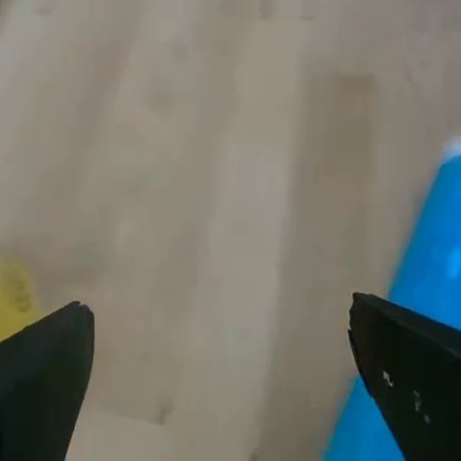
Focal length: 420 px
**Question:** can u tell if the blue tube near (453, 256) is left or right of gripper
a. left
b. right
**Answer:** b

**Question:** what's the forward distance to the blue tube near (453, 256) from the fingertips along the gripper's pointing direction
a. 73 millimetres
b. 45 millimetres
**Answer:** a

